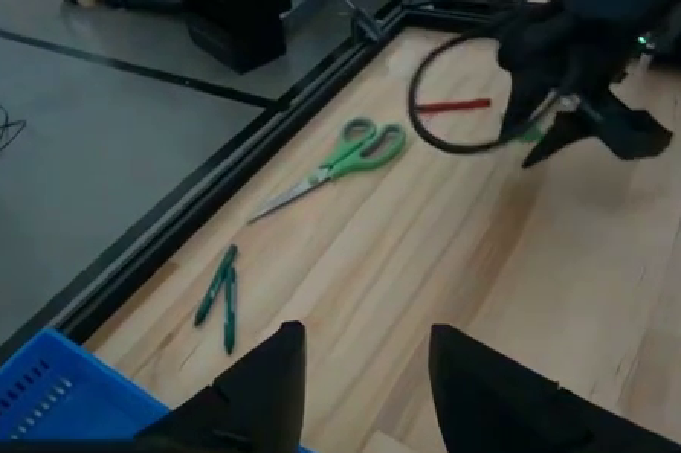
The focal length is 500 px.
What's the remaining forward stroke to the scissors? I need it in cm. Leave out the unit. 44.2
